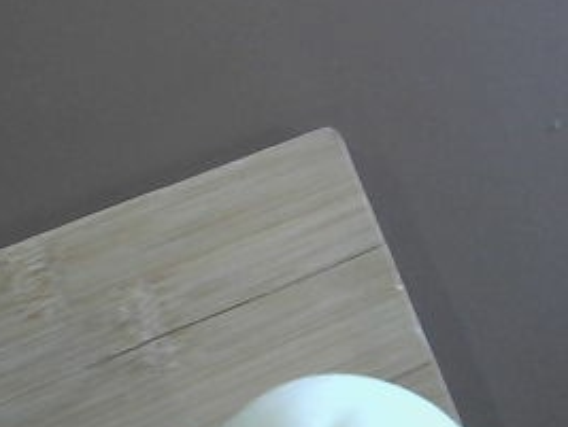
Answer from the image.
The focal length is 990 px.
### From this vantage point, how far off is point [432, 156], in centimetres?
27.7

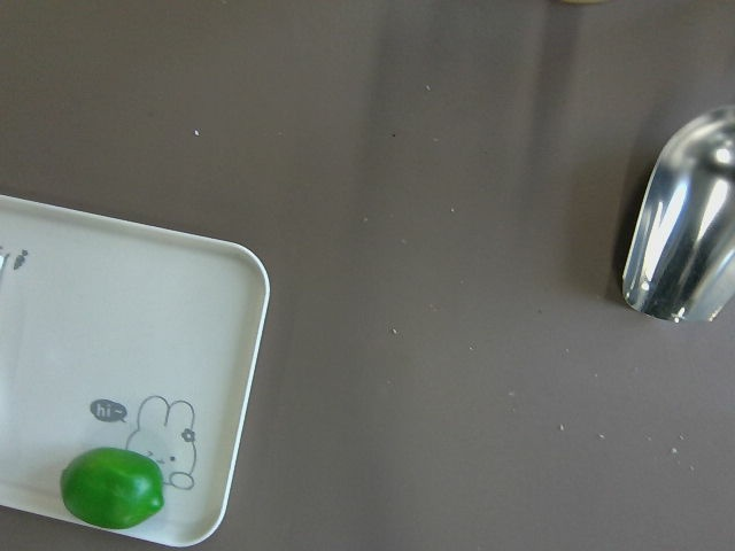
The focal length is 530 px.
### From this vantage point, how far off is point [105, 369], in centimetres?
39.7

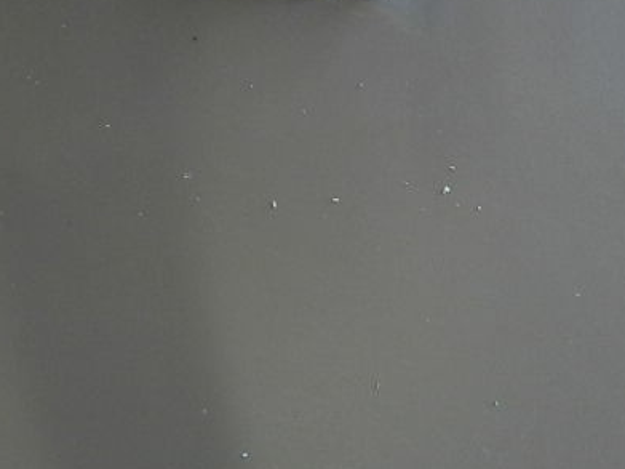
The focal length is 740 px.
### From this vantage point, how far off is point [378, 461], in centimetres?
35.8

